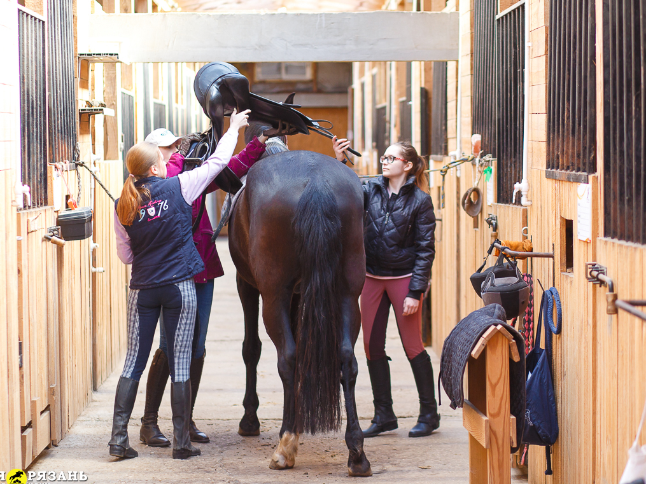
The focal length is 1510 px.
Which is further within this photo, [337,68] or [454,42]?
[337,68]

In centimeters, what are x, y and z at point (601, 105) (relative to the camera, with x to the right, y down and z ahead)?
(92, -45, 499)

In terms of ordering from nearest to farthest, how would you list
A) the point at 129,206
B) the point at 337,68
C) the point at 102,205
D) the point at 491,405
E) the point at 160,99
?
the point at 491,405 → the point at 129,206 → the point at 102,205 → the point at 160,99 → the point at 337,68

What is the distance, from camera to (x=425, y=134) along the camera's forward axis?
1367 centimetres

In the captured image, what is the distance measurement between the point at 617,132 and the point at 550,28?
1.51m

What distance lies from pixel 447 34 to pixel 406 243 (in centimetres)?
293

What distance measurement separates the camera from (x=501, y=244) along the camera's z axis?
661cm

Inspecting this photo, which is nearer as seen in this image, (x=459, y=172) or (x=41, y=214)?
(x=41, y=214)

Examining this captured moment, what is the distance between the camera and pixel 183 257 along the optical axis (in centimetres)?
711

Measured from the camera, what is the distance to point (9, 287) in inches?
246

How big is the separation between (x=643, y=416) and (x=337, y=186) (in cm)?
323

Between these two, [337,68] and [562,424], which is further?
[337,68]

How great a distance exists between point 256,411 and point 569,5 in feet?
11.5

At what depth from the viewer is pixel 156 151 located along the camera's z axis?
23.2ft

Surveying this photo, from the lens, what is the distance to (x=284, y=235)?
6.88 meters

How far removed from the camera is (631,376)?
4.49 meters

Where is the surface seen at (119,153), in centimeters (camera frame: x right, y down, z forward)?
(-155, -68, 1154)

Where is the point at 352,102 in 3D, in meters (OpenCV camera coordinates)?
(0.60, -2.85, 30.97)

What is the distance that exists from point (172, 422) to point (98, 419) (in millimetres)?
1238

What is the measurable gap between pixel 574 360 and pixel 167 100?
13.8 meters

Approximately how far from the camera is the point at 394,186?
829cm

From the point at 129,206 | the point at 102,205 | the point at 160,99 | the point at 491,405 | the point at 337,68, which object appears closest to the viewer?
the point at 491,405

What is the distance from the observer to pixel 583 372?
5.42m
